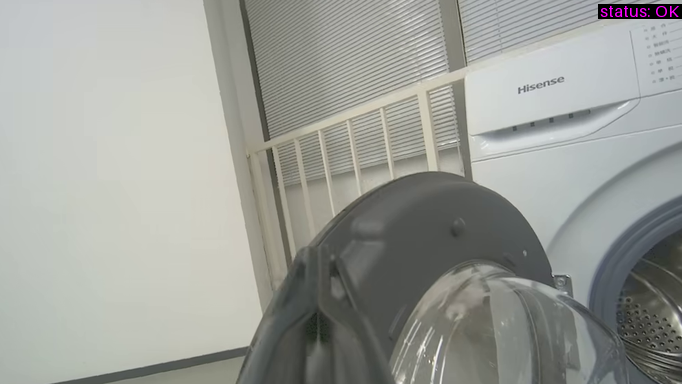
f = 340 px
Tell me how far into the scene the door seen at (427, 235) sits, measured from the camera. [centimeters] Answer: about 25.8 centimeters
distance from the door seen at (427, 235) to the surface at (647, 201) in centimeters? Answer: about 34.8 centimeters
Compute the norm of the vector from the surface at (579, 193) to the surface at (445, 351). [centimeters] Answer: about 33.7 centimeters
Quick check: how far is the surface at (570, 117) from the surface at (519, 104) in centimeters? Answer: about 6.5 centimeters
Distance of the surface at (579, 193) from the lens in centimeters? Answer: about 45.5 centimeters
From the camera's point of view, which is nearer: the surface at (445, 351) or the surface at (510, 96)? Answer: the surface at (445, 351)
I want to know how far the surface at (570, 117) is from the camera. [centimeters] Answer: about 45.6 centimeters
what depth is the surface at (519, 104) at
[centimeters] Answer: about 49.1 centimeters
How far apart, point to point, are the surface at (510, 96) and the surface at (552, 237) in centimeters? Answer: about 20.5 centimeters
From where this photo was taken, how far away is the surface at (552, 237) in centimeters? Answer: about 47.8 centimeters
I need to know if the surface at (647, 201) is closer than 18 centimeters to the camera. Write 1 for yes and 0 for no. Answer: 0
